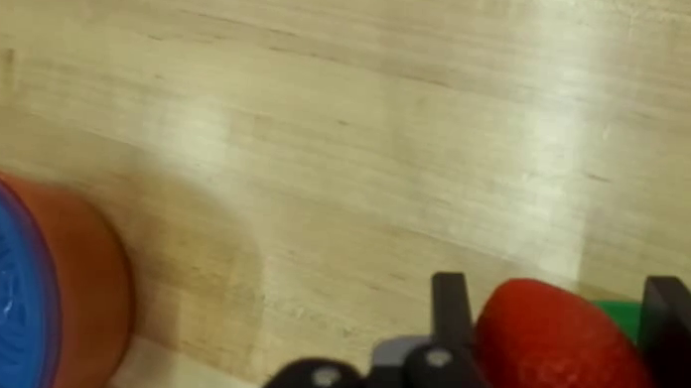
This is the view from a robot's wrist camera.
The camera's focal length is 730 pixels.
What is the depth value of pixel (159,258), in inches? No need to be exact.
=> It's 12 in away.
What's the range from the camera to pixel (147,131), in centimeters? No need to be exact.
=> Approximately 32 cm.
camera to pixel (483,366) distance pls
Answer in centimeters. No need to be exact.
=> Its depth is about 15 cm.
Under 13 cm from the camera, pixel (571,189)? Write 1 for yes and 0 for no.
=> 0
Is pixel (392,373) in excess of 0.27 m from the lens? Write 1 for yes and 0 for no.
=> 0
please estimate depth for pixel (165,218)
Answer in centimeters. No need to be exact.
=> The camera is 31 cm from pixel (165,218).
